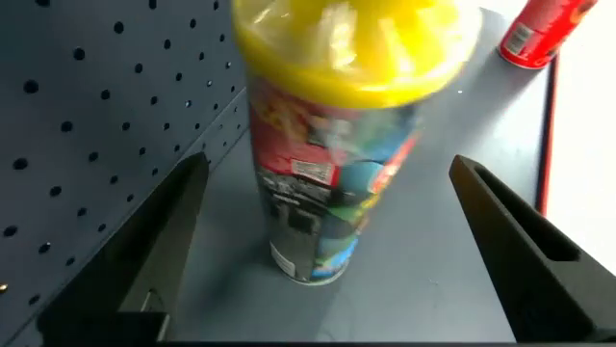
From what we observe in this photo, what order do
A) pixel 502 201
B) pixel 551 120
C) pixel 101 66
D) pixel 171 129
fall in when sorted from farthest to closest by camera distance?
pixel 551 120 → pixel 171 129 → pixel 101 66 → pixel 502 201

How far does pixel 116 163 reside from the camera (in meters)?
0.196

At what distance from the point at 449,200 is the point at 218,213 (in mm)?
213

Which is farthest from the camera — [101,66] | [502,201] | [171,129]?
[171,129]

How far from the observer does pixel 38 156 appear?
153 millimetres

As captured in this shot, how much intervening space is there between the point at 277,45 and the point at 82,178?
0.519 ft

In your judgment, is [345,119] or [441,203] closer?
[345,119]

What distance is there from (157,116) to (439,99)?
30.7cm

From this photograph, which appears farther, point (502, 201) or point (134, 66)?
point (134, 66)

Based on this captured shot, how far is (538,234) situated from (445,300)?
176 millimetres

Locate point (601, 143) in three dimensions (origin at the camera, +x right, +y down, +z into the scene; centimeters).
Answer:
(33.6, -4.1, 35.7)

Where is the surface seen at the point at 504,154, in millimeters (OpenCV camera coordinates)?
(206, -25, 326)

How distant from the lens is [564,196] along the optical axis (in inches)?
12.19

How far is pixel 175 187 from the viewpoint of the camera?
10.4 centimetres

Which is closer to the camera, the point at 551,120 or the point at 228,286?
the point at 228,286

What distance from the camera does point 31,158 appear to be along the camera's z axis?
0.151m

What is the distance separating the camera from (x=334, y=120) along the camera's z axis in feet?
0.297

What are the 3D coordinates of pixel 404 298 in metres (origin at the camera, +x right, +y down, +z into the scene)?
(0.077, 0.093, 0.245)

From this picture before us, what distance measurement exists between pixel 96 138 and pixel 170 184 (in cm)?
10.8

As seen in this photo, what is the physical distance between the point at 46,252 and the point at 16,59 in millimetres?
104

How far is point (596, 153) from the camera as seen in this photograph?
34.7 centimetres

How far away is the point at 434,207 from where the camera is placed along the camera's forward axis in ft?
0.951

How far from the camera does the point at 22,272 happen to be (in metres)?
0.167
